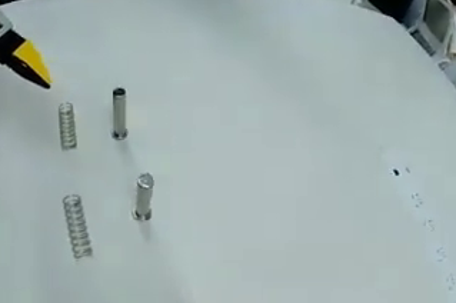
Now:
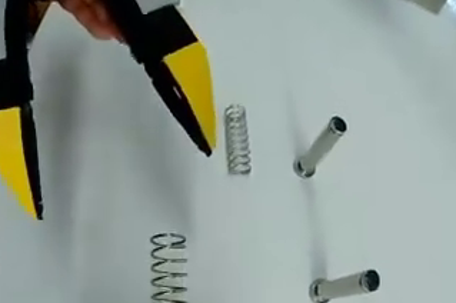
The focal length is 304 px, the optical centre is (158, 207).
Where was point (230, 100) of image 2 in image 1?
[65, 104]
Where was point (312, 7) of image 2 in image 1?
[142, 15]
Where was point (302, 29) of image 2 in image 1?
[129, 35]
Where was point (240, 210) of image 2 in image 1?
[72, 173]
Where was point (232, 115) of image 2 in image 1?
[65, 113]
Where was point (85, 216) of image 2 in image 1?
out of view
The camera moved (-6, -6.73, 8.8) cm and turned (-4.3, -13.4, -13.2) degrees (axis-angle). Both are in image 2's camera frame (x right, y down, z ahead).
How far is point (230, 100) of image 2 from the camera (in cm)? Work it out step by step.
Match in image 1: (65, 104)
Lens distortion: too large to triangulate
Depth ~ 24.3 cm
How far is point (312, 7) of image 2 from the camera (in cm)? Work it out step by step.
Match in image 1: (142, 15)
Lens distortion: too large to triangulate
Depth ~ 30.6 cm
